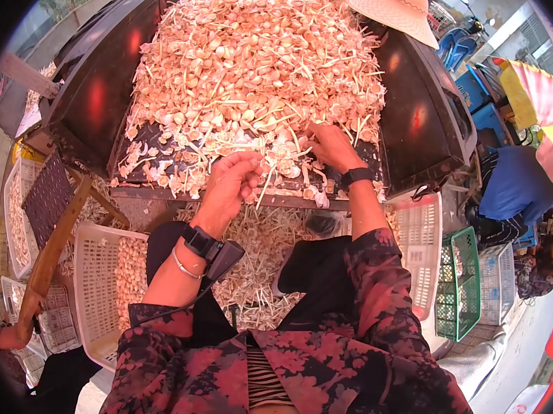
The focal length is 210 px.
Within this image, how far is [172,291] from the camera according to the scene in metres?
0.264

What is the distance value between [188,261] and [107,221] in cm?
56.7

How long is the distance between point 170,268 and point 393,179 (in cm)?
46.2

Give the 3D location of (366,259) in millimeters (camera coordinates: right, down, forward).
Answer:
(138, 81, 303)

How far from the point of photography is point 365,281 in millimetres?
294

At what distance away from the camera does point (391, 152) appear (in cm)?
43.1

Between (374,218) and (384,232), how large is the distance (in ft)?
0.093

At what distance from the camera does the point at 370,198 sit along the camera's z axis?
33.2 cm

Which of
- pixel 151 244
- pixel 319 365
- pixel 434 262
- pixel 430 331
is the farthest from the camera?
pixel 430 331

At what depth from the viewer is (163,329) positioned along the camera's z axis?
0.236m

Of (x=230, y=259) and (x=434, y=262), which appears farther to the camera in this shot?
(x=434, y=262)

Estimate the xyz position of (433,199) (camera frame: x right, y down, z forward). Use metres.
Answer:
(0.565, -0.031, 0.619)

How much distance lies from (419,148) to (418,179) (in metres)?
0.061

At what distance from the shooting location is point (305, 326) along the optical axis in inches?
13.74

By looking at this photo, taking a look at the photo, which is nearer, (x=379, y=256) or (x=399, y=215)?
(x=379, y=256)

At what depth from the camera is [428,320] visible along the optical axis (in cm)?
77.0

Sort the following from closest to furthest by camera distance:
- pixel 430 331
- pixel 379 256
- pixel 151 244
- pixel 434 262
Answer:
pixel 379 256 < pixel 151 244 < pixel 434 262 < pixel 430 331

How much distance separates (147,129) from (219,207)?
10.96 inches

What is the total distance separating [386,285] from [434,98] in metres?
0.350

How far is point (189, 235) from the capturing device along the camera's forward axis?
0.943ft

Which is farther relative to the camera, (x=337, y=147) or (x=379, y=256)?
(x=337, y=147)

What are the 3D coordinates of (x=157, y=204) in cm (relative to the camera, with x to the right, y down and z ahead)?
(-34.8, -0.8, 55.8)

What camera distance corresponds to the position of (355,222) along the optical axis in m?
0.347
